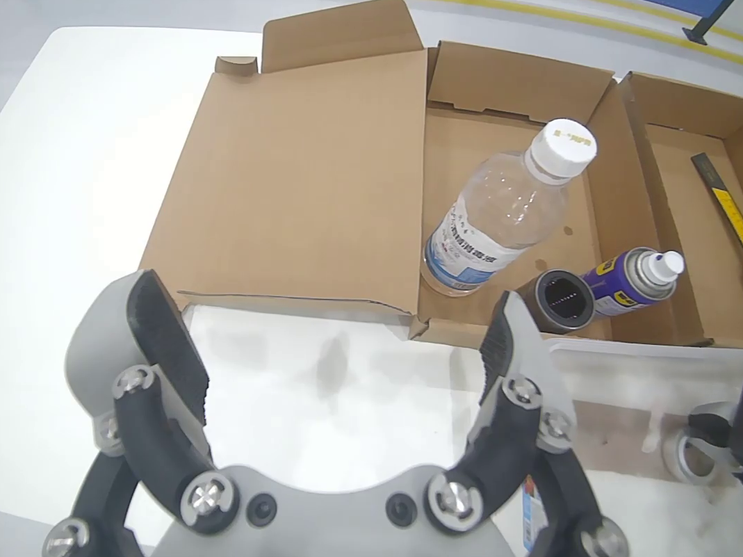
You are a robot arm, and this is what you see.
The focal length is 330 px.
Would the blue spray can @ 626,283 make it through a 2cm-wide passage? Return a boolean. false
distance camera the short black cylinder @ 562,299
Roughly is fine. roughly 27cm
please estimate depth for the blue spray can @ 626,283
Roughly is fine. roughly 24cm
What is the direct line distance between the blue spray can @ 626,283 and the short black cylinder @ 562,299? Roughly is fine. roughly 5cm
